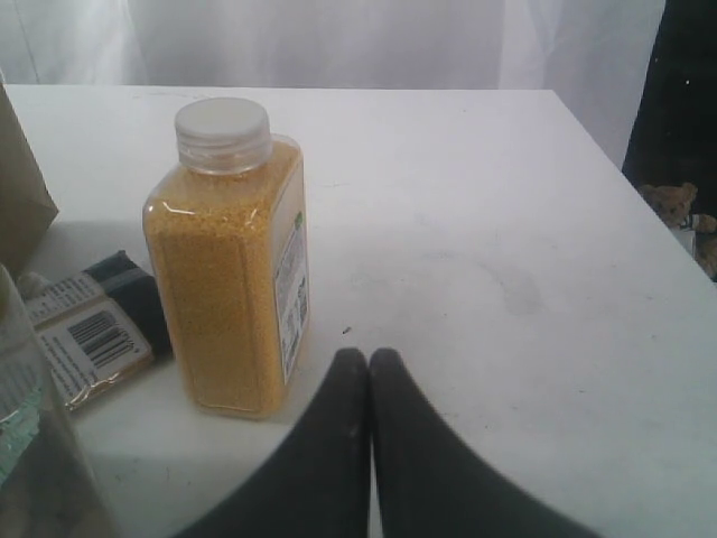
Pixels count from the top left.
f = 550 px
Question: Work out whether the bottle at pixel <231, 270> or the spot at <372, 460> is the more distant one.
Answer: bottle at pixel <231, 270>

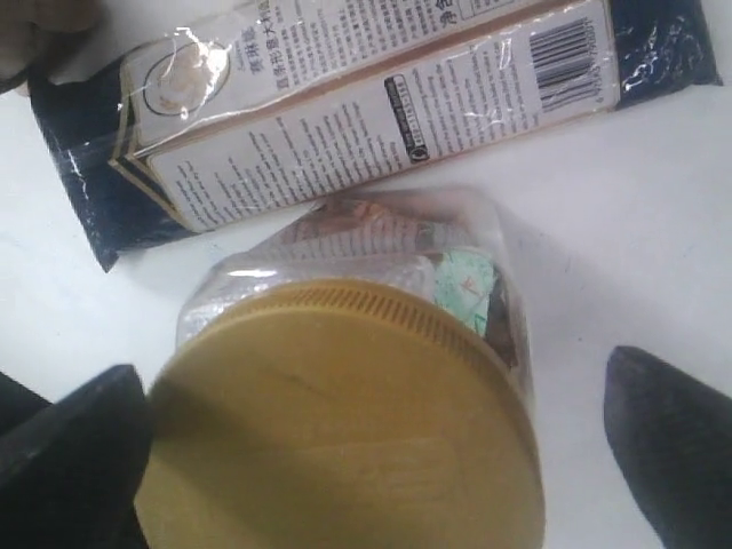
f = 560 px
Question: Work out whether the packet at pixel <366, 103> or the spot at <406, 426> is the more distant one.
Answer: packet at pixel <366, 103>

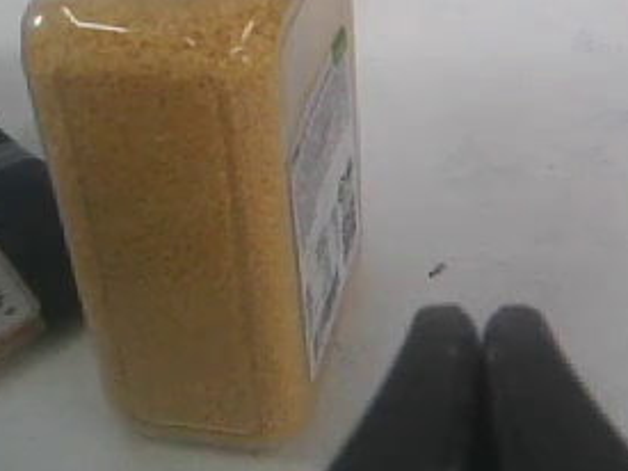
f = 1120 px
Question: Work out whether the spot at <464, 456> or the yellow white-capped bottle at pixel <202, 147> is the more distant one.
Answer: yellow white-capped bottle at pixel <202, 147>

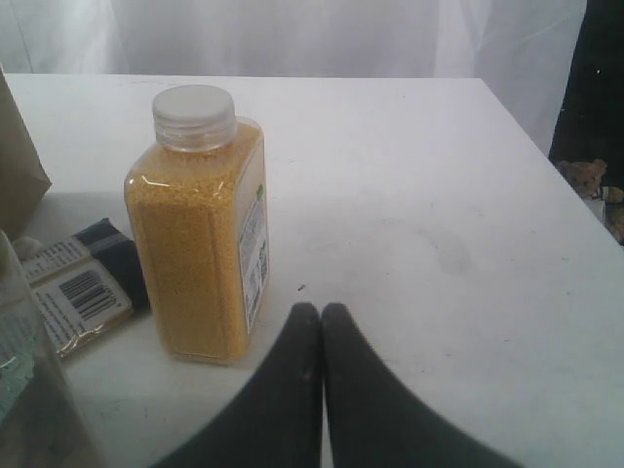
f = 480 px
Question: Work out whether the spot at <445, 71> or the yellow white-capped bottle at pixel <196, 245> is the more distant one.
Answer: spot at <445, 71>

